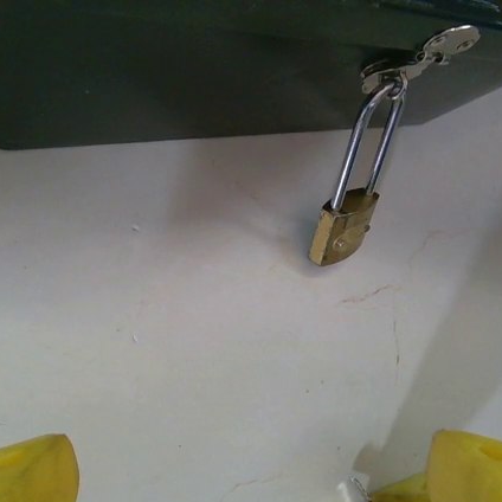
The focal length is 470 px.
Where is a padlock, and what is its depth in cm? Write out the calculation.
Pixel: (346, 213)
Endpoints: (331, 263), (389, 73)
Size in pixels = √((389 − 331)² + (263 − 73)²) = 199 px
True size ≈ 7.4 cm
Depth = focal length × true size ÷ size in pixels = 470 × 7.4 ÷ 199 = 17.5 cm
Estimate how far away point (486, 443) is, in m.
0.08
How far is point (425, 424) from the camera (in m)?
0.23
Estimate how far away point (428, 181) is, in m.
0.26
